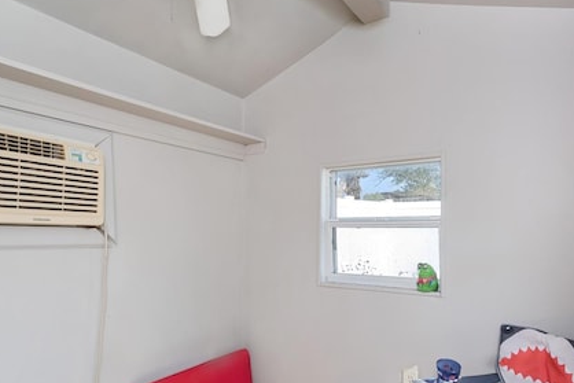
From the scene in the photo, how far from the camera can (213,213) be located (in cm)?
284

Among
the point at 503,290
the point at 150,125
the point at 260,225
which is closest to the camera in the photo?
the point at 503,290

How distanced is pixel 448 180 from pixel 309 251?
101 centimetres

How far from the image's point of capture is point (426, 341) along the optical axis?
224 cm

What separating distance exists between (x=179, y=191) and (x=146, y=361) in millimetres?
1030

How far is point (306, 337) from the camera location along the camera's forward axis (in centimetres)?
269

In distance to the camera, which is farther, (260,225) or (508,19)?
(260,225)

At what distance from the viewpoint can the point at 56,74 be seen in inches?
72.2

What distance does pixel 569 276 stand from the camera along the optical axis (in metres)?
1.90

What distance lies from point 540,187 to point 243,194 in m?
1.93

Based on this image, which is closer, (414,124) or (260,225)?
(414,124)

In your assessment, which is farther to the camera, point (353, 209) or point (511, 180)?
point (353, 209)

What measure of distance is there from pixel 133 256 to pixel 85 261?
0.90 ft

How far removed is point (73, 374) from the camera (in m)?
2.02

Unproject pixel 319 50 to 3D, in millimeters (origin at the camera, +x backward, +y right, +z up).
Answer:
(-2776, 221, 952)

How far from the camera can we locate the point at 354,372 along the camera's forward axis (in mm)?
2480

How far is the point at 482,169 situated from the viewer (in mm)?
2140

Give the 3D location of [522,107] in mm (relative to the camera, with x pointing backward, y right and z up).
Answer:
(-2059, 1206, 426)

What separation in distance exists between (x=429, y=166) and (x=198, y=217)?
1.51 metres

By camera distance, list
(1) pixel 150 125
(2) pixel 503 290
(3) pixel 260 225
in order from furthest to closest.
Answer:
(3) pixel 260 225 > (1) pixel 150 125 > (2) pixel 503 290

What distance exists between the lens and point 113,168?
2.23m

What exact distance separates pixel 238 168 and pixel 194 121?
0.69 metres

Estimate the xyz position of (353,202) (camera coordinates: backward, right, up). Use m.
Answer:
(-2.66, 0.44, -0.08)
